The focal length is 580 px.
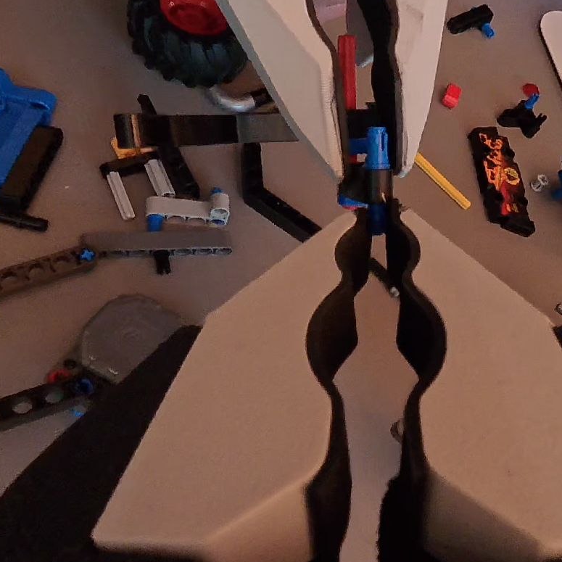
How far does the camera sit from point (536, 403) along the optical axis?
0.250ft

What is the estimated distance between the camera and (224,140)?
0.832 ft

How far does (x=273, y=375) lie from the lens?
8.7 centimetres

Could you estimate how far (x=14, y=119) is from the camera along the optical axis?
0.248 m

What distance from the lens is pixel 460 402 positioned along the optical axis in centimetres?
7.8

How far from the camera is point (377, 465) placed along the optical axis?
0.728 feet
